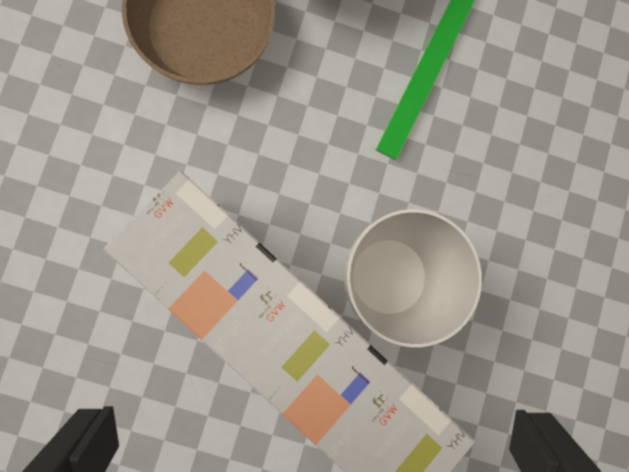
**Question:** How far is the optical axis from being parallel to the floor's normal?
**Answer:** 6°

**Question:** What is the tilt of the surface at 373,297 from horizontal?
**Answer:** 0°

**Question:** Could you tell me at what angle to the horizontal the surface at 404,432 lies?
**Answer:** 0°

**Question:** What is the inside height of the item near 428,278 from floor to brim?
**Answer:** 1.9 inches

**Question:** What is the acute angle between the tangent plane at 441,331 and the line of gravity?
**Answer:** 3°

